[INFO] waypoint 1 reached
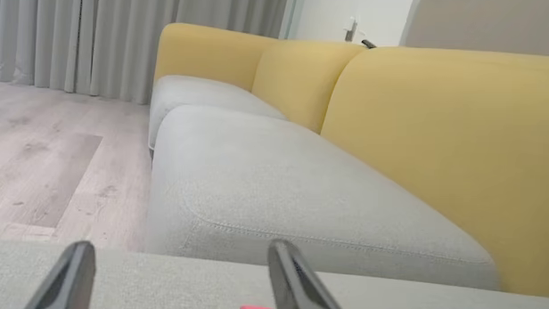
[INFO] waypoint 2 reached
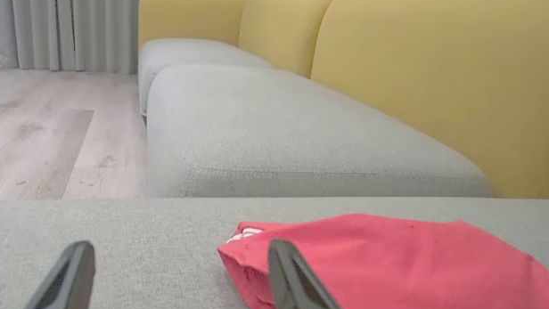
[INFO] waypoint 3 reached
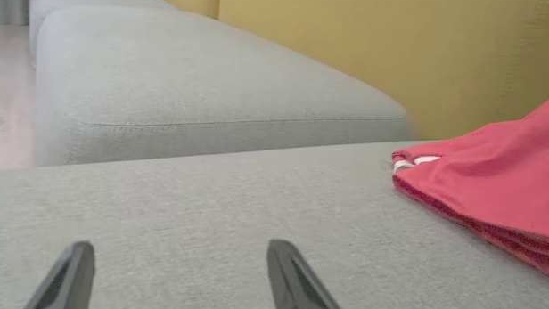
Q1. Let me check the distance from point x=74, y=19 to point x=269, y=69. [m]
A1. 0.63 m

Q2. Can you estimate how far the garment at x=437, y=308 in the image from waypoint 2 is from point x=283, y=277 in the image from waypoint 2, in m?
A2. 0.18 m

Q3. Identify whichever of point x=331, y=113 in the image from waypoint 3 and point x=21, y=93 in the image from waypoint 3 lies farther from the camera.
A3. point x=21, y=93 in the image from waypoint 3

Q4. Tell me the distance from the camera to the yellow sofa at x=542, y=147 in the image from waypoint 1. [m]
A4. 0.83 m

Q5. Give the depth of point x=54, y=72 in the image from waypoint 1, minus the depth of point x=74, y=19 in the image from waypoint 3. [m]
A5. 2.23 m

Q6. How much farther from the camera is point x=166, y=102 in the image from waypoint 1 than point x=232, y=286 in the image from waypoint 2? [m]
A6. 1.61 m

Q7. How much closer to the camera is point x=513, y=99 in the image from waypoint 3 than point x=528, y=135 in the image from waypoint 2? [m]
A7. 0.13 m

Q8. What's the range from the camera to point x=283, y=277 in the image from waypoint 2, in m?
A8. 0.09 m

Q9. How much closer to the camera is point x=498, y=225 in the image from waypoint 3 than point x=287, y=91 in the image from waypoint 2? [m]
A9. 0.90 m

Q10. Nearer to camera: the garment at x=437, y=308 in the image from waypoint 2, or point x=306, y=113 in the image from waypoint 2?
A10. the garment at x=437, y=308 in the image from waypoint 2

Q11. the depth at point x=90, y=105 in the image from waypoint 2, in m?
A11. 2.32 m

